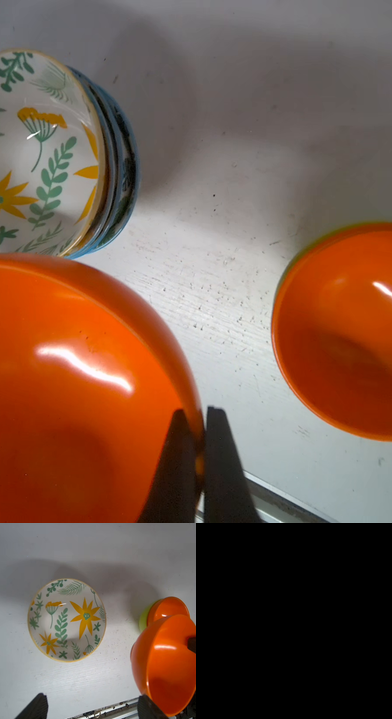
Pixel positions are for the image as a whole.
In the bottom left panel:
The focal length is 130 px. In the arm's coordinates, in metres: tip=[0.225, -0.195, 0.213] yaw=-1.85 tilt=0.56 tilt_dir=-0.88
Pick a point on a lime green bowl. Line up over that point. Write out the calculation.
Lime green bowl: at (142, 620)
Spot straight below the gripper: (71, 662)
Error right in the picture ≈ 0.183 m
Error up in the picture ≈ 0.067 m
Picture right, in the arm's axes = (cos(yaw), sin(yaw)) = (cos(-1.85), sin(-1.85)) = (-0.276, -0.961)
Picture up, in the arm's axes = (-sin(yaw), cos(yaw)) = (0.961, -0.276)
Move = error right × picture right + error up × picture up = 0.183 × (-0.276, -0.961) + 0.067 × (0.961, -0.276) = (0.014, -0.194) m
Target = tip + move = (0.225, -0.195) + (0.014, -0.194) = (0.239, -0.389) m
Distance to move = √(0.014² + (-0.194)²) = 0.195 m
Lined up before moving (within 0.02 m)? 0.195 ≥ 0.02, so no
